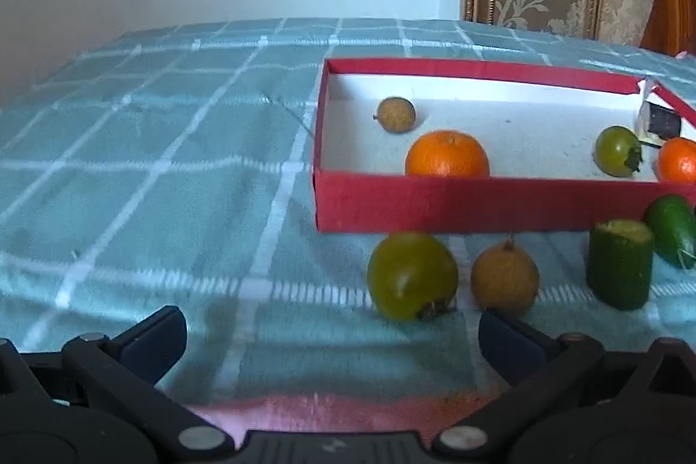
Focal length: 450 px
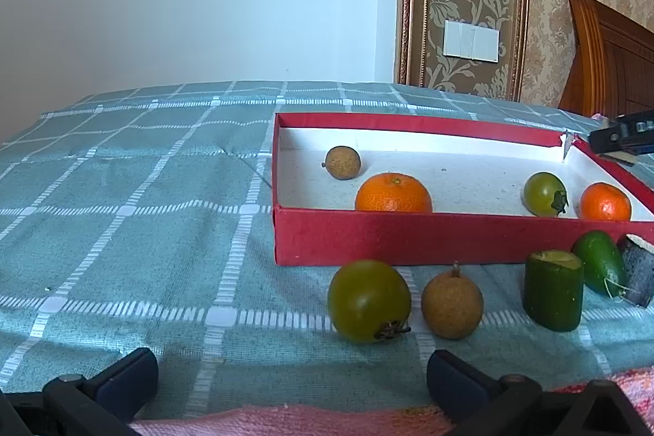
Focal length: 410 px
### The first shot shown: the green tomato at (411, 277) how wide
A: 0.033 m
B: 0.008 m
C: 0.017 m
A

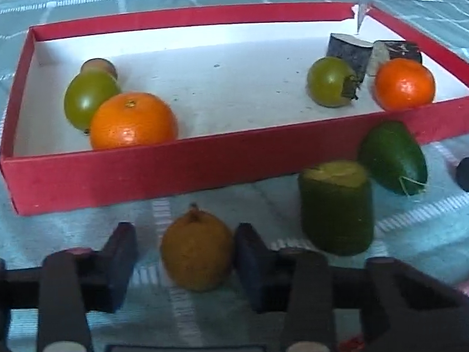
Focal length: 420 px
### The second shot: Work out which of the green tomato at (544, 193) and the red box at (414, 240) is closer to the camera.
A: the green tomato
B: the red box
B

